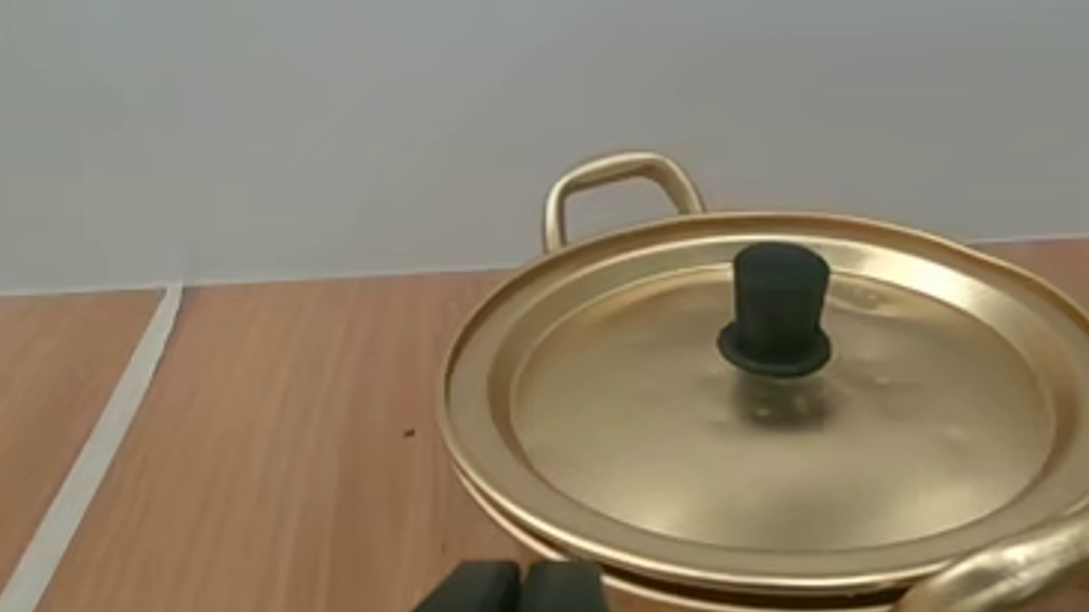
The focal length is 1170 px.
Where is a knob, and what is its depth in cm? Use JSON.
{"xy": [771, 338], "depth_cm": 27.6}
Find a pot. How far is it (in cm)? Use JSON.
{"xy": [830, 443], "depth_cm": 25.8}
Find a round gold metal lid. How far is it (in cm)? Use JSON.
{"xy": [971, 413], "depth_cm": 27.2}
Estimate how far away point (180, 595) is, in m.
0.326
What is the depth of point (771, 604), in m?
0.222
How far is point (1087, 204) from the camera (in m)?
0.502
